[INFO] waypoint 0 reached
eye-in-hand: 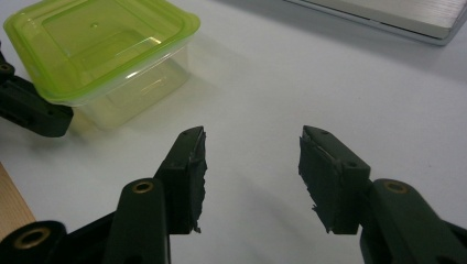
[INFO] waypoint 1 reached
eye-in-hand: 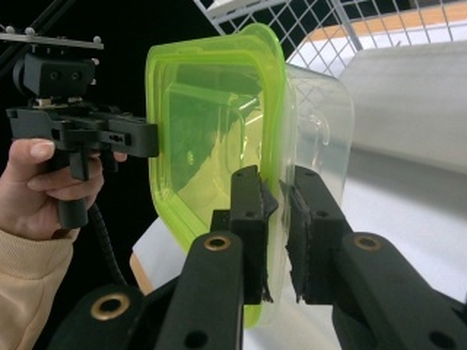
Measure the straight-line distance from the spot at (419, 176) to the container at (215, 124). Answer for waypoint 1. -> 21.0 cm or so.
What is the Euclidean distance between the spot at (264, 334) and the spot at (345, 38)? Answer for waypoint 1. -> I'd say 44.6 cm.
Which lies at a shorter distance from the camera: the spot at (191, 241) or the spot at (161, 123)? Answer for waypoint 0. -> Closer: the spot at (191, 241)
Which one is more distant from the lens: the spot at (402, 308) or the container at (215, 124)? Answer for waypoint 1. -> It's the container at (215, 124).
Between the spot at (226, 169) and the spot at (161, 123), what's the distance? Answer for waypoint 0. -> Roughly 6.7 cm in a straight line.
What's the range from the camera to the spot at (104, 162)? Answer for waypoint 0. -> Close to 17.2 cm.
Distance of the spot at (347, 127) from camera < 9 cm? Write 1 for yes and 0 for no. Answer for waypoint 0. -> 0
